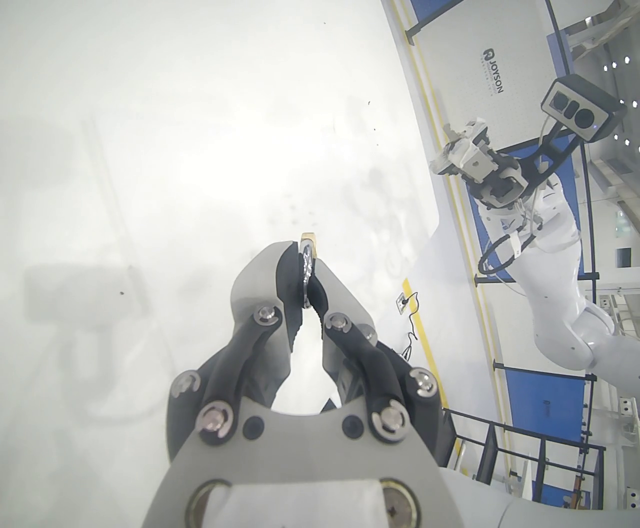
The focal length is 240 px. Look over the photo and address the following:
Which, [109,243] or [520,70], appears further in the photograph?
[520,70]

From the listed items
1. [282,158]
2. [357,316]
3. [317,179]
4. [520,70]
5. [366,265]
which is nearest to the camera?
[357,316]

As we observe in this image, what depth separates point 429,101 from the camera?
8.291 feet

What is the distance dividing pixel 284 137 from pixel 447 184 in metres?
3.138

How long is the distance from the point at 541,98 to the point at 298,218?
3.030 m

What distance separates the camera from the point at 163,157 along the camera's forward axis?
185 millimetres

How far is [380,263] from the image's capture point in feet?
1.330

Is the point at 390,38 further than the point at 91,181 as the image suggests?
Yes

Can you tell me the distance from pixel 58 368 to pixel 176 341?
0.233ft

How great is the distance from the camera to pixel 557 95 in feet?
0.691

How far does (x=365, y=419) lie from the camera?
6.2cm

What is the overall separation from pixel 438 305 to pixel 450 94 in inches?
85.74

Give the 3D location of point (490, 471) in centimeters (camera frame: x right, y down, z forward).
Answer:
(130.4, 151.5, 158.6)

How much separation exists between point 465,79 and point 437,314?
7.660 feet

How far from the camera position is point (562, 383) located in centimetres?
278.1

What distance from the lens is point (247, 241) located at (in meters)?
0.232

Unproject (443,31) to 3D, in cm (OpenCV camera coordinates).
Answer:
(129.2, -226.0, 213.5)

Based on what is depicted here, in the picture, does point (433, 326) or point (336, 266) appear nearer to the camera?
point (336, 266)

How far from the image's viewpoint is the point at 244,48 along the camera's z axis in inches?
9.50

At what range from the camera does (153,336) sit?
0.174 metres

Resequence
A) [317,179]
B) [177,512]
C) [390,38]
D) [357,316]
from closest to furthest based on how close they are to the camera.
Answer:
[177,512], [357,316], [317,179], [390,38]

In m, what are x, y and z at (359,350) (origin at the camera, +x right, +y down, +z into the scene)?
(0.017, 0.030, 0.082)

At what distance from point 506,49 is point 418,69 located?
0.813 meters
